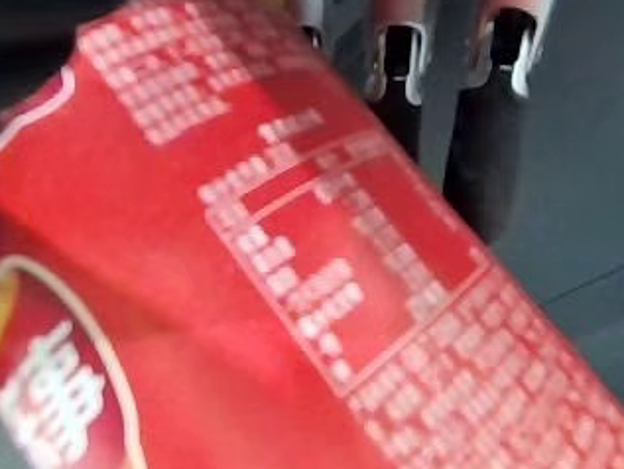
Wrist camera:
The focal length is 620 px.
Q: What's the distance to the point at (487, 387) from the camera position? Use centimetres. Answer in JSON.
A: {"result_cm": 8.0}
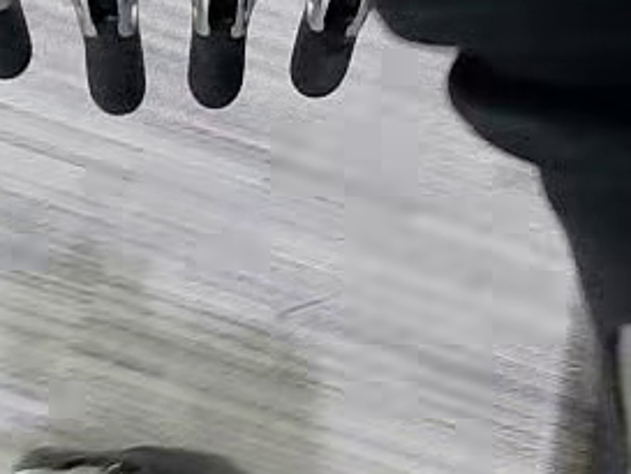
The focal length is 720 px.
Q: What's the distance to the point at (123, 26) from the camera position? Use centimetres. Answer in JSON.
A: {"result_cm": 16.3}
